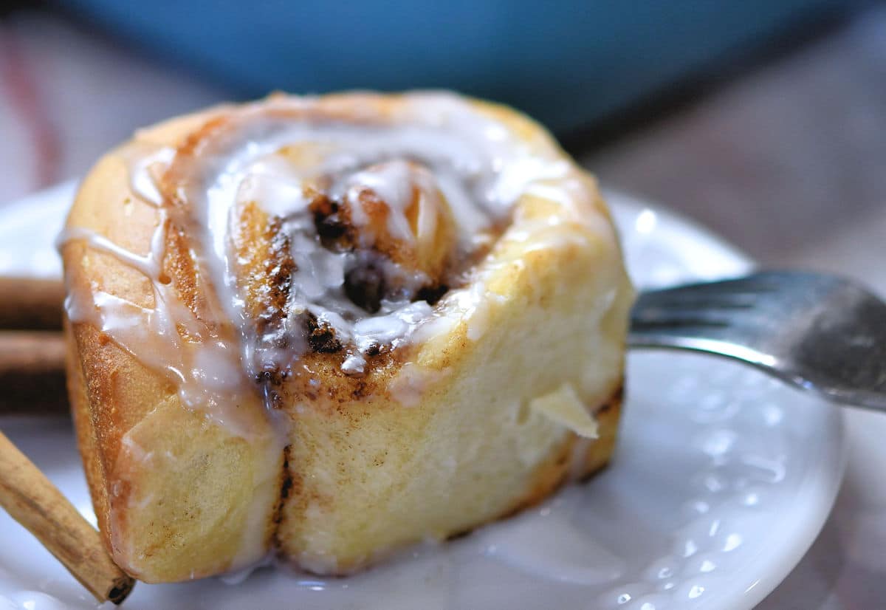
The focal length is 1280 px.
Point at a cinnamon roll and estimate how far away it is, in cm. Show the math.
Position in the image: (334, 331)
Edge pixels: (72, 389), (622, 265)
Apparent span = sqrt((622 - 72)^2 + (389 - 265)^2) = 564 px
Physical span: about 7.8 cm
Depth = focal length * physical span / apparent span = 1280 * 7.8 / 564 = 17.7 cm
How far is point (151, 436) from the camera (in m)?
0.161
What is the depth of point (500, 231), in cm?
19.0
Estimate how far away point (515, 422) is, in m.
0.183
